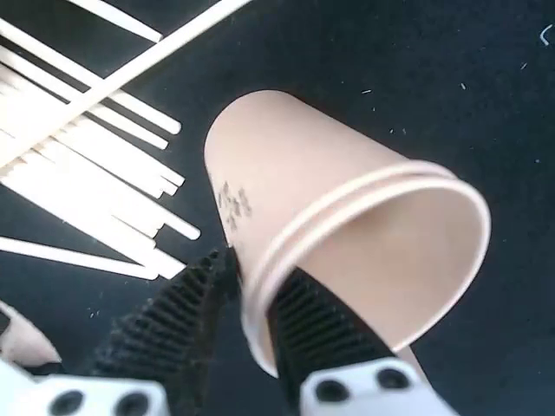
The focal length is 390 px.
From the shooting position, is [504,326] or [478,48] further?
[504,326]

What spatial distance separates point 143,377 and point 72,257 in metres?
0.152

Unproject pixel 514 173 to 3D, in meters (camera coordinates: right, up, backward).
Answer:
(0.117, 0.014, -0.192)

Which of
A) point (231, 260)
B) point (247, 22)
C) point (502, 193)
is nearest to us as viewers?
point (231, 260)

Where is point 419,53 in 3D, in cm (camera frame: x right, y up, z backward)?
(6.2, 6.3, -16.7)

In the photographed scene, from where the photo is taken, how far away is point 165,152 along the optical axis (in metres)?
0.185

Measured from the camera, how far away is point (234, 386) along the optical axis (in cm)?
25.8

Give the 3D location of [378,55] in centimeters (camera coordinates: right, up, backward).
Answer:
(4.5, 6.2, -16.7)

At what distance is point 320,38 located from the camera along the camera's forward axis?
16.4cm

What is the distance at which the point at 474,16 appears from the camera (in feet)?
0.527

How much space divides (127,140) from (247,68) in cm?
6.5

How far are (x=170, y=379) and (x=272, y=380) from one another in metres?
0.193

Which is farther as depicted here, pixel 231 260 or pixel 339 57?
pixel 339 57

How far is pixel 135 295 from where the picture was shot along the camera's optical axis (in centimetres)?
22.3

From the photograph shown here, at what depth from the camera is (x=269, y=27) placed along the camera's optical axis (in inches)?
6.37

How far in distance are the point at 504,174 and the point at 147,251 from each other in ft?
0.603

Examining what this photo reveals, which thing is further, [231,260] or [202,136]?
[202,136]

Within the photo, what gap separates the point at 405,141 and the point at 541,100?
61mm

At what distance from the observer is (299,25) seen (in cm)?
16.2

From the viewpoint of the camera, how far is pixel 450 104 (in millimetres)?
177

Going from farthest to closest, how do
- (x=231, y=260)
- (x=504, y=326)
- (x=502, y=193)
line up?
(x=504, y=326) → (x=502, y=193) → (x=231, y=260)

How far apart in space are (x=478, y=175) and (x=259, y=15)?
126mm

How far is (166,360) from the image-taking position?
0.285ft
